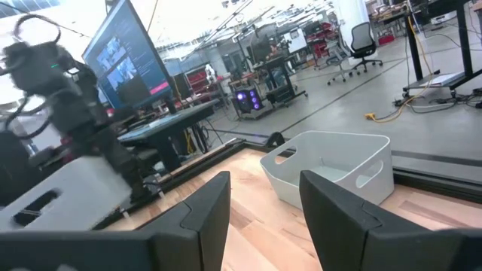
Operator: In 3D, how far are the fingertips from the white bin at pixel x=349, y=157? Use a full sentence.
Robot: The gap from the gripper tips to the white bin at pixel x=349, y=157 is around 38 cm.
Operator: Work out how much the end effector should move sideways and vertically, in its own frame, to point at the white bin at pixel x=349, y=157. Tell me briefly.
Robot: Shift 18 cm right and 13 cm down.
